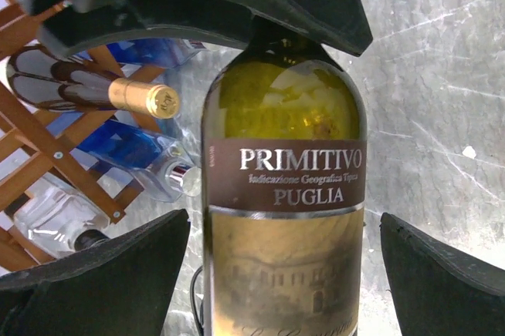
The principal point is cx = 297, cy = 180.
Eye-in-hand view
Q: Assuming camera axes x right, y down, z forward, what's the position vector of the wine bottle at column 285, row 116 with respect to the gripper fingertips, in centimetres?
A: (0.2, -4.1, -2.8)
